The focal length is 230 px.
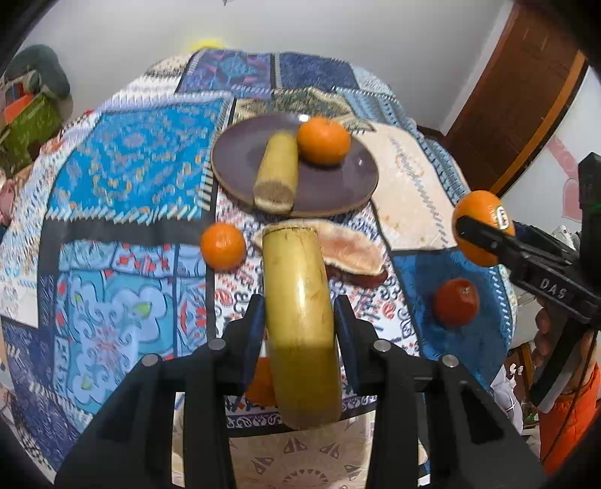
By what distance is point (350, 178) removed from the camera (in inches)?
10.16

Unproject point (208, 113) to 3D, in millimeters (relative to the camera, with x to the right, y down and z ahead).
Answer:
(-140, -196, 290)

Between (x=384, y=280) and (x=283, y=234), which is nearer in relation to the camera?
(x=283, y=234)

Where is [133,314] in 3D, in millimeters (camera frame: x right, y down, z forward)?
(-129, 56, 138)

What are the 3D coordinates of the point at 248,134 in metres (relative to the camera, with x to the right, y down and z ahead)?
(-0.067, -0.138, 0.267)

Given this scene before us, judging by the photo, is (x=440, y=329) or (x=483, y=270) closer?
(x=440, y=329)

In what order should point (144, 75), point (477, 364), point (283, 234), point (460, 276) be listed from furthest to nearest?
1. point (144, 75)
2. point (460, 276)
3. point (477, 364)
4. point (283, 234)

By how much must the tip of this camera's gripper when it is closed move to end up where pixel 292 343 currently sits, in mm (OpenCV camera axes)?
(-4, 12, -31)

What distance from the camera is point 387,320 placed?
0.180 metres

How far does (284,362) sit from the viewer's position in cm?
9.9

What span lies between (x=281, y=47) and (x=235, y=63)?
2.810ft

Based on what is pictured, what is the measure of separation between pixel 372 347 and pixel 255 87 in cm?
50.4

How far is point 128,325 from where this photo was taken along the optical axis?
131 millimetres

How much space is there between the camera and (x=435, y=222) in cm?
26.8

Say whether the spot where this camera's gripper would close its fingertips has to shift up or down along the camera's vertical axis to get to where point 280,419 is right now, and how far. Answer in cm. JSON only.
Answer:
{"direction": "down", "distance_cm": 8.5}

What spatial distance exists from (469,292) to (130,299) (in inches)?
11.66

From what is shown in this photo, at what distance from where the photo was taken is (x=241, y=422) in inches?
4.57

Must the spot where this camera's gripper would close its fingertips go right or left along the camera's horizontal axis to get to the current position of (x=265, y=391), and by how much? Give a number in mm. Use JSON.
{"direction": "left", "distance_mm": 21}

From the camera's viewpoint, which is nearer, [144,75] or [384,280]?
[384,280]

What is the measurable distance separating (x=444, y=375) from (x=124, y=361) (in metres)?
0.191

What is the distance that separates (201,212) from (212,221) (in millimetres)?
16

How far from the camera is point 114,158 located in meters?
0.197

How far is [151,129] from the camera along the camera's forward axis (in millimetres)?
247

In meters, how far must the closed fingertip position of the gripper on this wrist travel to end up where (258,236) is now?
0.077

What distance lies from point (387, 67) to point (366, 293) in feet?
5.470

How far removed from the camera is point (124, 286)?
5.77 inches

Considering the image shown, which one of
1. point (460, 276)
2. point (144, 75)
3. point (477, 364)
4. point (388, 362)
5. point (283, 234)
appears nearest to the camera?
point (388, 362)
